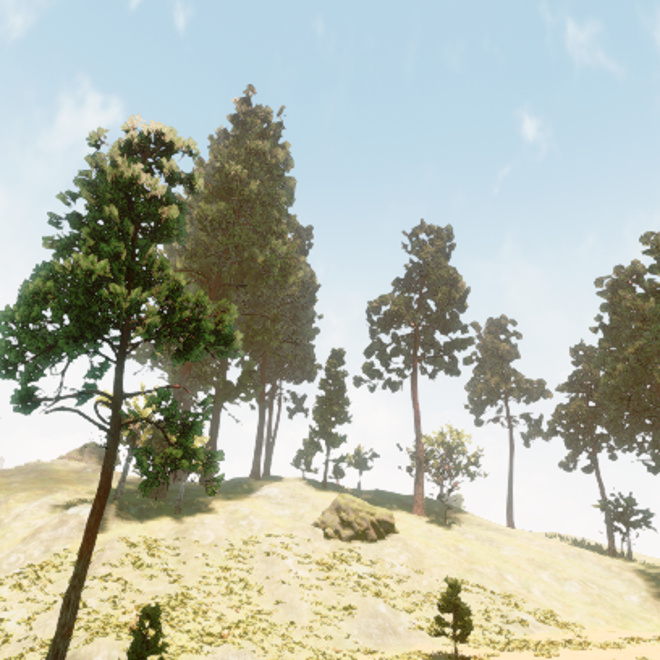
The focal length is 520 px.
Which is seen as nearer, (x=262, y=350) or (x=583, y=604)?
(x=583, y=604)

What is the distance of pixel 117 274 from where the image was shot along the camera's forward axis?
17.3 metres

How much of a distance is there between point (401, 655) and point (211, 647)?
30.8ft

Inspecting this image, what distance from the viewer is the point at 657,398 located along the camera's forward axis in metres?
57.1

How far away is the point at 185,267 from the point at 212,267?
521 centimetres

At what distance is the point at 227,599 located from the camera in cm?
2845

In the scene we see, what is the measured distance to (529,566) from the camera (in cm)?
4003

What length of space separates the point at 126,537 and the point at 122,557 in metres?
2.61

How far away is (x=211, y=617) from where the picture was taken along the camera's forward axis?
87.0ft

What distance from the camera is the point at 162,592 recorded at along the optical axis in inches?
1127

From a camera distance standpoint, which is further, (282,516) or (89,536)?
(282,516)

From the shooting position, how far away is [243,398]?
58.1 metres

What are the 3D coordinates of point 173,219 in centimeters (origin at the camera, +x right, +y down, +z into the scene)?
(-629, -443, 2010)

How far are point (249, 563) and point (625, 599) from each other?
2612cm

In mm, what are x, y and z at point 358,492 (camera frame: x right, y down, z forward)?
(2918, 18543, 59886)

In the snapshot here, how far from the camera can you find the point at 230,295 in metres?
64.1

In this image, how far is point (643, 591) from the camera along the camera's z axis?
38931mm

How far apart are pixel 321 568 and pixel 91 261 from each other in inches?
1013

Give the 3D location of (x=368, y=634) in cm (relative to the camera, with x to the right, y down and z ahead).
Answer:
(185, 1605, 2769)

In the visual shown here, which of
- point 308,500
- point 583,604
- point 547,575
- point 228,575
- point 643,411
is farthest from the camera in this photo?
point 643,411

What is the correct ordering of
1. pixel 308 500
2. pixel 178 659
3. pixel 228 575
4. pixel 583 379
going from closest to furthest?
pixel 178 659 < pixel 228 575 < pixel 308 500 < pixel 583 379

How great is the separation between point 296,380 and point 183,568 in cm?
4090

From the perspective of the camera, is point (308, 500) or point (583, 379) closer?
point (308, 500)
